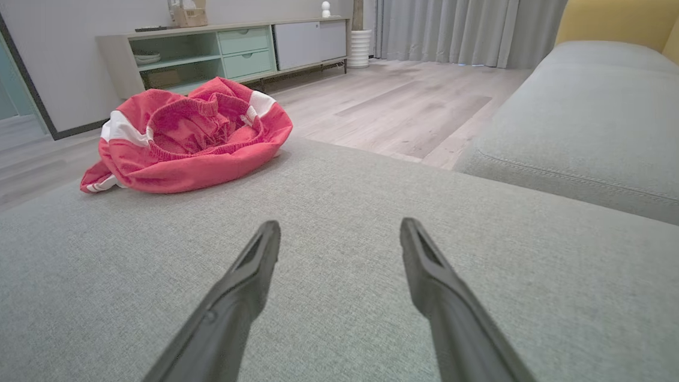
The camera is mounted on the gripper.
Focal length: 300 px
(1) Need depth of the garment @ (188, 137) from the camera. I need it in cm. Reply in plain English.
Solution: As far as I can tell, the garment @ (188, 137) is 37.0 centimetres from the camera.
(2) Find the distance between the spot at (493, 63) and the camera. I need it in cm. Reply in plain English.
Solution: In this image, the depth of the spot at (493, 63) is roughly 311.6 centimetres.
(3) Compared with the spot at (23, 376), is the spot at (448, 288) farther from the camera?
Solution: No
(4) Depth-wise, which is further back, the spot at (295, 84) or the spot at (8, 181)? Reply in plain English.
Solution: Of the spot at (295, 84) and the spot at (8, 181), the one with the larger depth is the spot at (295, 84).
